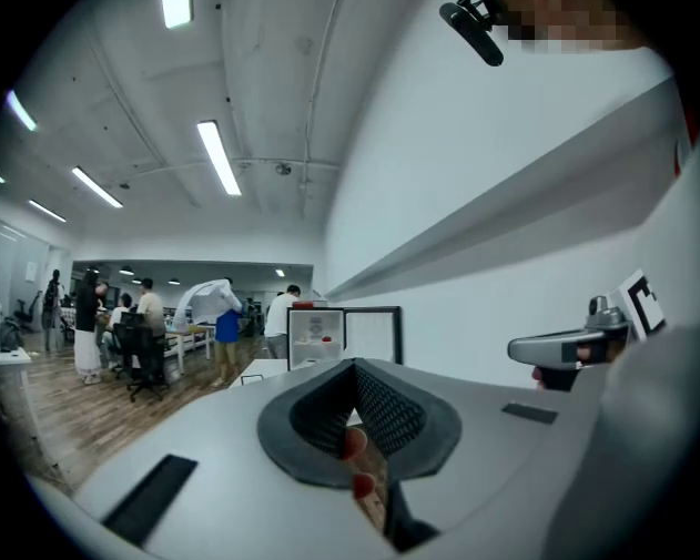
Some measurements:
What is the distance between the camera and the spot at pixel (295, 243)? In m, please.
3.299
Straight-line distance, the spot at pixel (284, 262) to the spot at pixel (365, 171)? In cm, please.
256.5
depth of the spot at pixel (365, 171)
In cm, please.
109.7
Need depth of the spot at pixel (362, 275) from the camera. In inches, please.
50.9
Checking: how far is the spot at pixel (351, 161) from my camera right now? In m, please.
1.485
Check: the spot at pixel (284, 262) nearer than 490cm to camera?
yes
